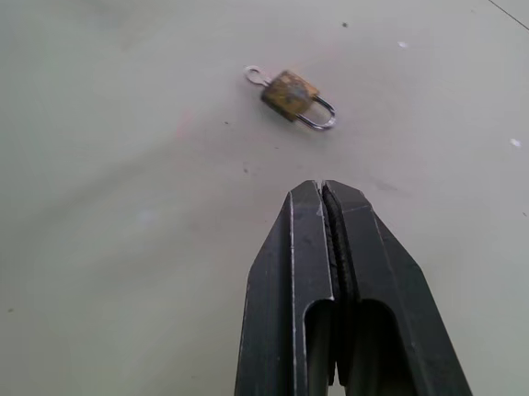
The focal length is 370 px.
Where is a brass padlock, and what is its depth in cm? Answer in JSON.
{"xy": [287, 93], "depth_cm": 19.5}
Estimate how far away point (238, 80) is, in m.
0.201
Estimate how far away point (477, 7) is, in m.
0.261
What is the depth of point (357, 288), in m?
0.060
